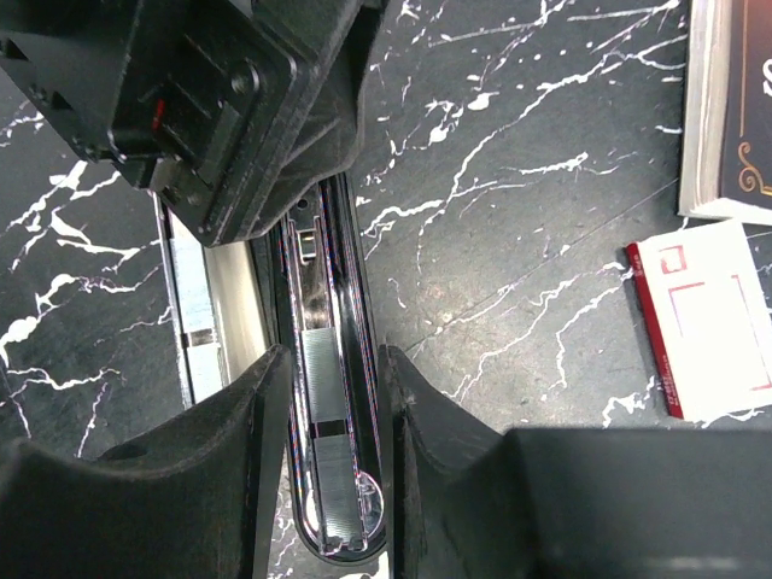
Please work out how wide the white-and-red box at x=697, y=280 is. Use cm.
4.1 cm
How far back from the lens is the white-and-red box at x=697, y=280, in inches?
7.6 in
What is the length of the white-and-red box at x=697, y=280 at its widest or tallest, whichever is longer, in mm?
68 mm
